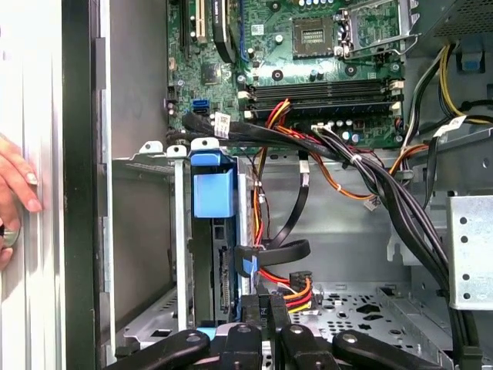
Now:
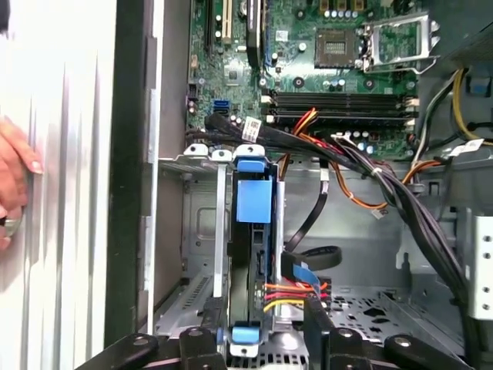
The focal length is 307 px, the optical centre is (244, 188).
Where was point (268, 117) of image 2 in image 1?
[246, 113]
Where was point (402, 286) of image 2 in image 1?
[402, 280]
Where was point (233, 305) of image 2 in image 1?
[199, 304]
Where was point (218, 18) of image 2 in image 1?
[192, 18]
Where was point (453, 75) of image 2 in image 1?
[439, 52]
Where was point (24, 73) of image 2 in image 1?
[15, 90]
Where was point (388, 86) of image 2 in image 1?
[371, 71]
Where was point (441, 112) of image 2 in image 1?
[430, 93]
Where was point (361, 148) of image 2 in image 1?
[346, 137]
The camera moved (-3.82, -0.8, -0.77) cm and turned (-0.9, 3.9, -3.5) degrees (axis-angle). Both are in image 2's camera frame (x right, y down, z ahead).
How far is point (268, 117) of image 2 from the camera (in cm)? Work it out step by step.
In image 1: (246, 113)
Lens distortion: small
With the camera's turn undone = (246, 113) rotated by (0.9, -3.9, 3.5) degrees = (230, 107)
Disparity in x = 230 - 268 = -38 px
Pixels from centre = 230 - 244 = -14 px
Depth = (focal length · move right - pixels from centre · move ahead) / disparity = (307 · (-3.82) - (-14) · (-0.77)) / (-38) = (-1172.74 - 10.78) / (-38) = -1183.52 / (-38) = 31.1 cm
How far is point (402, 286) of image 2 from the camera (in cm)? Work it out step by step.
In image 1: (402, 280)
Lens distortion: small
With the camera's turn undone = (402, 280) rotated by (0.9, -3.9, 3.5) degrees = (370, 281)
Disparity in x = 370 - 402 = -32 px
Pixels from centre = 370 - 244 = 126 px
Depth = (focal length · move right - pixels from centre · move ahead) / disparity = (307 · (-3.82) - 126 · (-0.77)) / (-32) = (-1172.74 - (-97.02)) / (-32) = -1075.72 / (-32) = 33.6 cm
